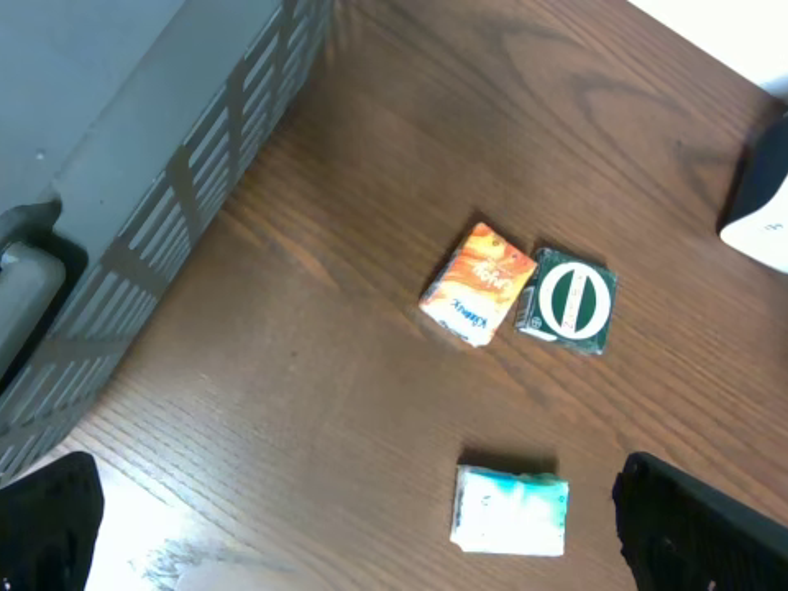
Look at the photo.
est. distance the grey basket located at (143,174) to the orange packet located at (468,301)	24.8 centimetres
more remote of the orange packet and the grey basket	the orange packet
width (the orange packet)	5.3 centimetres
